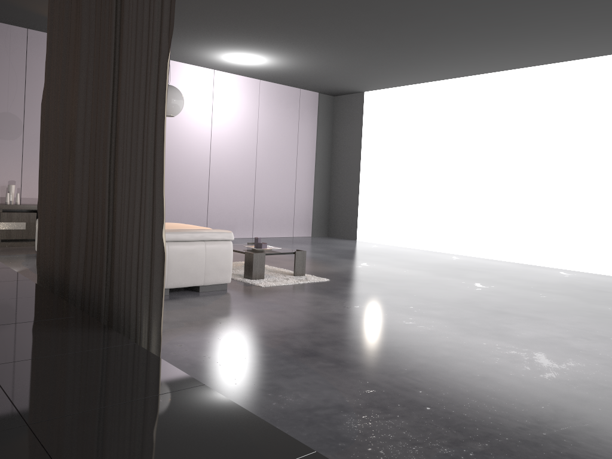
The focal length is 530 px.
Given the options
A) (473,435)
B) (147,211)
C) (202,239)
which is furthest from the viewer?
(202,239)

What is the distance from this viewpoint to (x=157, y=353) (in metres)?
2.23

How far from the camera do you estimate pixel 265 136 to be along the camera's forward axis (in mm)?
10140

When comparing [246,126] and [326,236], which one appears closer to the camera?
[246,126]

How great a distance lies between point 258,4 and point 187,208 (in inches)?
166

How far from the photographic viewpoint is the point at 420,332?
142 inches

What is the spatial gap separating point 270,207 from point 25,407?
29.2 ft

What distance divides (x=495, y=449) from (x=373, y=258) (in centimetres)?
582

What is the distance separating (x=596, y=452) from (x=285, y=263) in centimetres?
492

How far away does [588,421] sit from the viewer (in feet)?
7.38

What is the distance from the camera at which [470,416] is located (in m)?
2.23

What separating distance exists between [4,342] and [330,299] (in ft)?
9.66

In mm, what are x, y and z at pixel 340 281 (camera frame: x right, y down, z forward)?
(368, 819, 5569)

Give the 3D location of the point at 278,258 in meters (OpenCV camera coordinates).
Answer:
(-0.37, 0.75, 7.20)

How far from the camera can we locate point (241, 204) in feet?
32.4

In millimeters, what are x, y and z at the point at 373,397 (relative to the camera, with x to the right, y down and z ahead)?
(307, 877, 2394)

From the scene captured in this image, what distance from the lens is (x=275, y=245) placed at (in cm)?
884

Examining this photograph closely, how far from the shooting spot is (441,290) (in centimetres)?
533

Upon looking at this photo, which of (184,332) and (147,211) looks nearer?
(147,211)

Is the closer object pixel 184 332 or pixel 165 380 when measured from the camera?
pixel 165 380

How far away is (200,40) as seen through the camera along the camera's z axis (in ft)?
24.7

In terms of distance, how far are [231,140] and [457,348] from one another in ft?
23.3

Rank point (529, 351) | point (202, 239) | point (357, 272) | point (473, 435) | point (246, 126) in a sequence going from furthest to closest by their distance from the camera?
point (246, 126)
point (357, 272)
point (202, 239)
point (529, 351)
point (473, 435)
